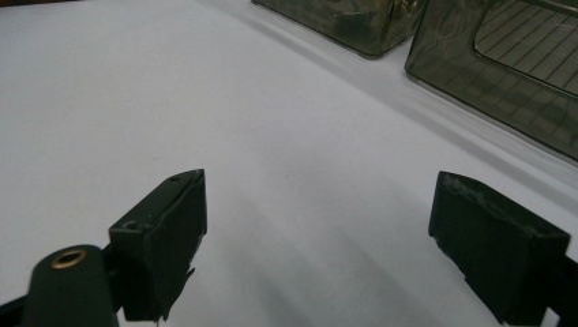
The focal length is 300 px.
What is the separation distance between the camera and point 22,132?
180mm

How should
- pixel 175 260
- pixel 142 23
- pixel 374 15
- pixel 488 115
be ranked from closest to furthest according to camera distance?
1. pixel 175 260
2. pixel 488 115
3. pixel 374 15
4. pixel 142 23

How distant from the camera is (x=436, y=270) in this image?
120 millimetres

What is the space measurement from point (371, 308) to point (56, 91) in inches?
9.41

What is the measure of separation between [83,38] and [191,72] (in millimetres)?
120

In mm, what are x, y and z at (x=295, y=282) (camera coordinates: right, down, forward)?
(3, 48, 118)

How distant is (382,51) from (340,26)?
0.117 feet

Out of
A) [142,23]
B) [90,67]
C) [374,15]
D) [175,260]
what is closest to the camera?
[175,260]

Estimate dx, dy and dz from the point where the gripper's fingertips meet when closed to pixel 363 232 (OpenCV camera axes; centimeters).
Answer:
(2.4, 2.4, 1.9)

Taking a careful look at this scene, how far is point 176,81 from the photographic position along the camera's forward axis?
8.13 inches

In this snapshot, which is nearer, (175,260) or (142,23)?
(175,260)

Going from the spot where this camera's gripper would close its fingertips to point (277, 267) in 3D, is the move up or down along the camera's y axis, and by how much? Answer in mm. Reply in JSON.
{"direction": "down", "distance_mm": 37}

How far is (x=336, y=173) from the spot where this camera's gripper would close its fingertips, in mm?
43

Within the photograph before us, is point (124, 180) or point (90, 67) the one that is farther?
point (90, 67)

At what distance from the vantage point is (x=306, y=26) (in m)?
0.24

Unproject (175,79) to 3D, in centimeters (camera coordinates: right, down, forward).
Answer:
(-8.0, -5.9, 20.8)

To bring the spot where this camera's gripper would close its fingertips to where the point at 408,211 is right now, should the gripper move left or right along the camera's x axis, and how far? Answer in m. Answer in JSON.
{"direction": "right", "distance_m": 0.047}

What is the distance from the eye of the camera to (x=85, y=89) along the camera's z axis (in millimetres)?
206

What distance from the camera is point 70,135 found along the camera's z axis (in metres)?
0.18

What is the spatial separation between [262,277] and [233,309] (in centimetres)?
1.6

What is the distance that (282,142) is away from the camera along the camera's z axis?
0.17 m

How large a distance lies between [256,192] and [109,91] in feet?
0.45

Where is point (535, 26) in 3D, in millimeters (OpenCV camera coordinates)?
(195, -108, 233)

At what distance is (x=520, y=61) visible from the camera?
0.668 ft

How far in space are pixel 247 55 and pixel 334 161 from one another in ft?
0.39

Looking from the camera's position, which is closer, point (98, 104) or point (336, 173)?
point (336, 173)

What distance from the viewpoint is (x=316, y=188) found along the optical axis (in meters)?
0.15
